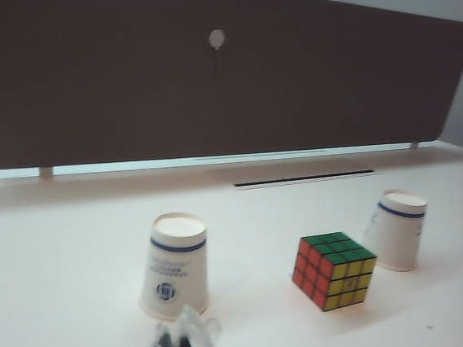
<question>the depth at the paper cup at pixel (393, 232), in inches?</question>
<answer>18.0 inches.</answer>
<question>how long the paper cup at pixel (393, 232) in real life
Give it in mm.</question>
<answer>100 millimetres.</answer>
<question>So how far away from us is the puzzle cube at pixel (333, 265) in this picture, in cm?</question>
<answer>36.2 centimetres.</answer>
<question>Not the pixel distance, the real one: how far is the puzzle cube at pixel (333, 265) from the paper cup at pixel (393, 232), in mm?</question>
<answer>143 millimetres.</answer>
